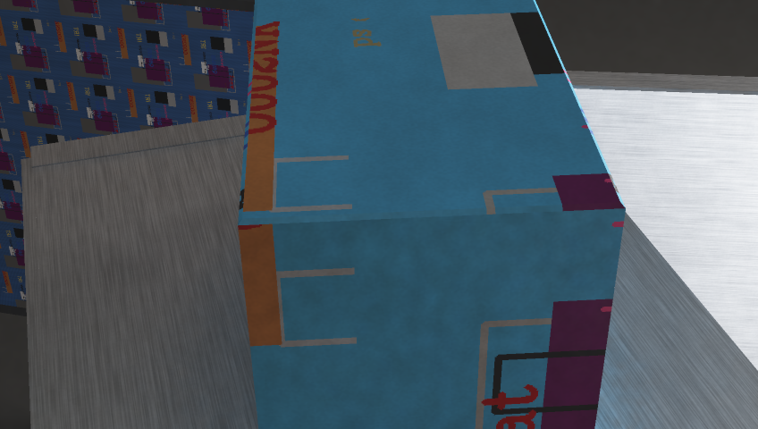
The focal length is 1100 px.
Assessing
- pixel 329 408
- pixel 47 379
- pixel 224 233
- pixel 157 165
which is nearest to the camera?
pixel 329 408

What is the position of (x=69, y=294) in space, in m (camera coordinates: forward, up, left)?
(0.325, -0.024, 0.091)

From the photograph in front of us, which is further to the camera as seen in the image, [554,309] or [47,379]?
[47,379]

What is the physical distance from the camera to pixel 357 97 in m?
0.219

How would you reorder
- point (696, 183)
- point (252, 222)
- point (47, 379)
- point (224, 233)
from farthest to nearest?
point (696, 183)
point (224, 233)
point (47, 379)
point (252, 222)

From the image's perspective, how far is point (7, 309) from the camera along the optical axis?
1.045 metres

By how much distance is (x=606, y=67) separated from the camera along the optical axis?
175.3cm

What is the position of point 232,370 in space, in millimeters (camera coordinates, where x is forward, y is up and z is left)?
(297, -42, 39)

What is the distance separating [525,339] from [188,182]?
0.197 metres

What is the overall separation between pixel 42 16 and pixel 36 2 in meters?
0.012

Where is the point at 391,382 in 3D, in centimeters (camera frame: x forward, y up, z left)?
(20.7, -3.2, -0.2)

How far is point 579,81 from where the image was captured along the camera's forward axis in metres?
0.431

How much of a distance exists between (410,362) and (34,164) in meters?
0.223

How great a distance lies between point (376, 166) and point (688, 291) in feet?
0.518

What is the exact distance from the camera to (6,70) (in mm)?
885

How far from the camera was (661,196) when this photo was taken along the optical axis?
17.80 inches

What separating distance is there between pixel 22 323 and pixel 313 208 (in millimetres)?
1140

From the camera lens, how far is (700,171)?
1.456ft

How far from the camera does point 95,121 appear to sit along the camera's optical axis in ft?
2.931

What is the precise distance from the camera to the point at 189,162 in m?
0.385

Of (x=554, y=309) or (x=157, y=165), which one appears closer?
(x=554, y=309)

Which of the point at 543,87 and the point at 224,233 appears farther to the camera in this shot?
the point at 224,233

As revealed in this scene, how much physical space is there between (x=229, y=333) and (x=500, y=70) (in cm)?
12.3
